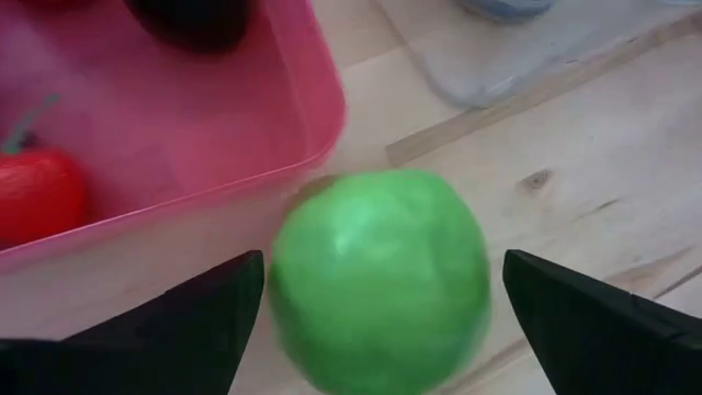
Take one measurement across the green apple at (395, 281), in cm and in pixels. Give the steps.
Actual size ~ 7.1 cm
Endpoints: (268, 281), (489, 281)
Size in pixels = 489 - 268 = 221 px
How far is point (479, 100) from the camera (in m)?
0.184
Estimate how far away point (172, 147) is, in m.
0.164
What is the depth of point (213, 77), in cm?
16.9
